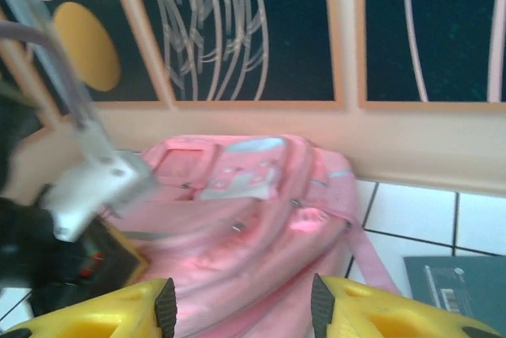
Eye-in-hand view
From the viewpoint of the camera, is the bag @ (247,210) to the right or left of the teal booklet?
left
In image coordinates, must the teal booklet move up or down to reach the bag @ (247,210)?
up
